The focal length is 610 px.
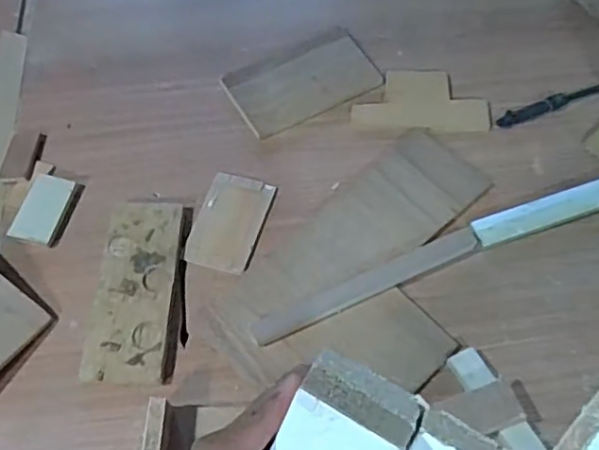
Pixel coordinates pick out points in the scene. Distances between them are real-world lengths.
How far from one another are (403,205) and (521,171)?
0.17m

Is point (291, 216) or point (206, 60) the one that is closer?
point (291, 216)

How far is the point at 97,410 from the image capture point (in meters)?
0.68

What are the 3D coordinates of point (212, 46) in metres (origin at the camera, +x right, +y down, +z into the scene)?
(-0.137, -0.279, 0.953)

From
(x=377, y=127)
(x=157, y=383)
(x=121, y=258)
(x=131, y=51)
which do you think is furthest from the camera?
(x=131, y=51)

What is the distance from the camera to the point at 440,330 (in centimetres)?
72.8

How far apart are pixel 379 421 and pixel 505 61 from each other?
0.85 m

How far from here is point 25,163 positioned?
85.3cm

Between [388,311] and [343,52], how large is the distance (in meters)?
0.42

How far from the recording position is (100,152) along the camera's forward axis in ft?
2.85

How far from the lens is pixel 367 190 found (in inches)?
32.31

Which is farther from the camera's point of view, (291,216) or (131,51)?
(131,51)

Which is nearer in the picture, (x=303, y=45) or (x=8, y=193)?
(x=8, y=193)

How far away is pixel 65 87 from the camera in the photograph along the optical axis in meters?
0.93

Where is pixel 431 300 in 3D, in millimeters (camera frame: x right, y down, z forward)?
(162, 92, 746)

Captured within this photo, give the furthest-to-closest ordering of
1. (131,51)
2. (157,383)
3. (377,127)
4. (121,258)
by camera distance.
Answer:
(131,51), (377,127), (121,258), (157,383)

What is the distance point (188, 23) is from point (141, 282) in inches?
18.13

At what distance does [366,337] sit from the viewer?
2.387ft

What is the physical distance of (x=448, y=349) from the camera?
2.341 feet

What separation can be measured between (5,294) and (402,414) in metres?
0.62

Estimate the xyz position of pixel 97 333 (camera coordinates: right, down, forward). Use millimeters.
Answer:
(-237, 127, 715)

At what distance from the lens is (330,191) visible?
2.695ft

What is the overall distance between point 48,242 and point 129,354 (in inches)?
7.87
